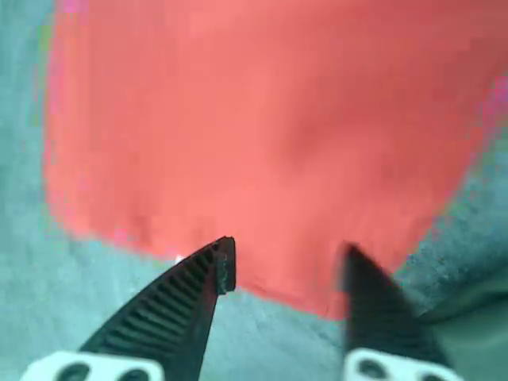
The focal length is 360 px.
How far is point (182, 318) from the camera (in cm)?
9.2
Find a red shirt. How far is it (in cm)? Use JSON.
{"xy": [263, 119], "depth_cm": 16.7}
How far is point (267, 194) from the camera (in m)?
0.185
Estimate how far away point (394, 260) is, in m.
0.201
